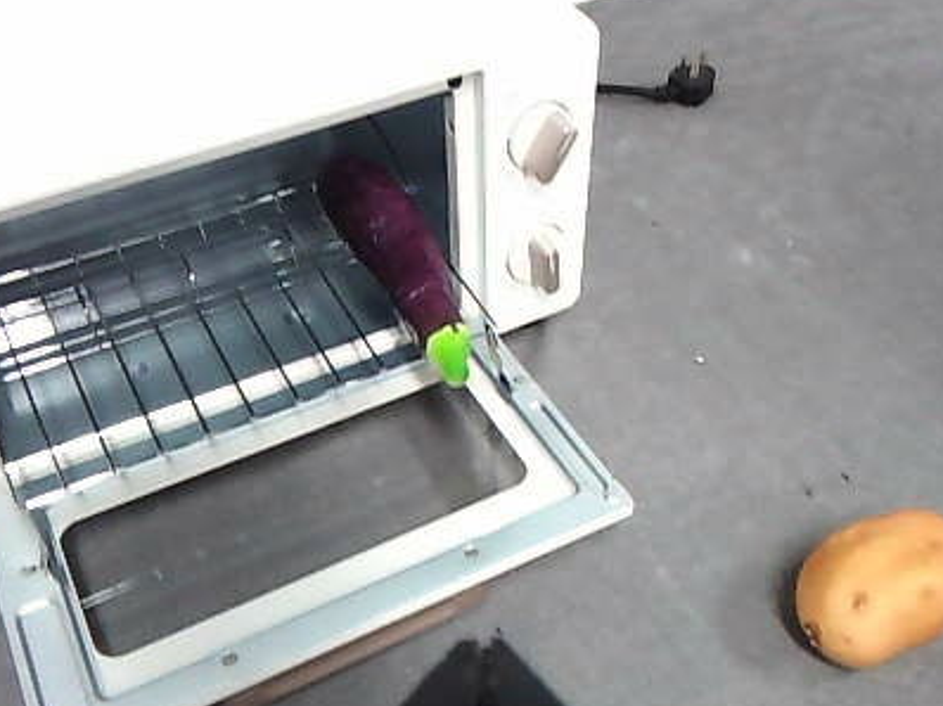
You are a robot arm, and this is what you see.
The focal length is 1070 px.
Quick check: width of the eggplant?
3.8 centimetres

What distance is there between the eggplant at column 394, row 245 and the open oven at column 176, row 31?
14.1 centimetres

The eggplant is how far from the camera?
55.0 centimetres

